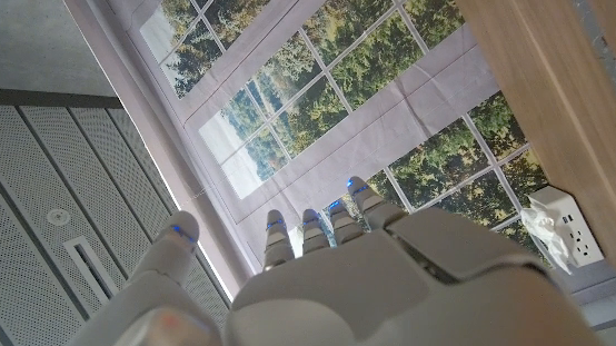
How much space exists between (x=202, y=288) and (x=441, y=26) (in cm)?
155.1

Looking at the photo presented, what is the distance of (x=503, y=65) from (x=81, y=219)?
157.5 cm

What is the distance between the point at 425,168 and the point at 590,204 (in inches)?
10.74

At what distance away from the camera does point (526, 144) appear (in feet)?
1.75

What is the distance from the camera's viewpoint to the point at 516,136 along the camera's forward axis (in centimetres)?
53.6

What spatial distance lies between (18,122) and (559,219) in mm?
1905

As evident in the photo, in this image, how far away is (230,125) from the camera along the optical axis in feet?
2.35

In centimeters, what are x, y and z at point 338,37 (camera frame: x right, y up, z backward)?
(7.2, 29.2, -60.4)

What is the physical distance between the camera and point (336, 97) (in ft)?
2.04

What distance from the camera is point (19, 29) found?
0.98 meters

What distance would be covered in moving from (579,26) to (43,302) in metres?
1.52

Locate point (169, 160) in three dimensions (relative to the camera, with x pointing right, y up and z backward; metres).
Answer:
(-0.424, 0.033, -0.763)

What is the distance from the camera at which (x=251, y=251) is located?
743 millimetres

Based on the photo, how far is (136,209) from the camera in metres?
1.35

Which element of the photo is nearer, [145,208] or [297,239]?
[297,239]

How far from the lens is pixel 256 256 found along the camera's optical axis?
740 millimetres

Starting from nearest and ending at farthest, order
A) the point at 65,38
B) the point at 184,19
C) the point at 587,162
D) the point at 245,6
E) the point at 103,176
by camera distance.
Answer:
the point at 587,162, the point at 245,6, the point at 184,19, the point at 65,38, the point at 103,176

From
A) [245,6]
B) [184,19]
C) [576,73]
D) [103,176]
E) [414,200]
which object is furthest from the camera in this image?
[103,176]

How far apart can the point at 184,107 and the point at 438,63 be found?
685 millimetres

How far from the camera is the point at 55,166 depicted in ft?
3.76

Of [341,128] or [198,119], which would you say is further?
[198,119]

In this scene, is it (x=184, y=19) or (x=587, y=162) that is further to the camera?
(x=184, y=19)

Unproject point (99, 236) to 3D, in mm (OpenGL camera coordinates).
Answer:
(-968, -272, -1136)
